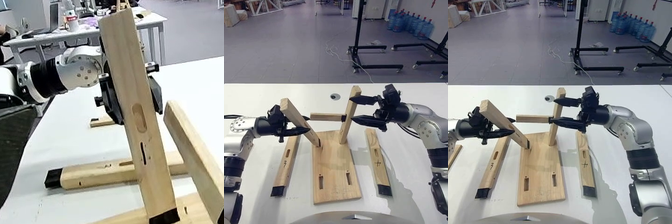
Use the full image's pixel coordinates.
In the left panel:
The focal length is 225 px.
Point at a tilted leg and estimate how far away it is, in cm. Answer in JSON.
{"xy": [134, 125], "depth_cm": 23.9}
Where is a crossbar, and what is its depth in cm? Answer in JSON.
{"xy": [198, 163], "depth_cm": 18.6}
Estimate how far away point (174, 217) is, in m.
0.261
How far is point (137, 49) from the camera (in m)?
0.223
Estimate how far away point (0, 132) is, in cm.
7.4
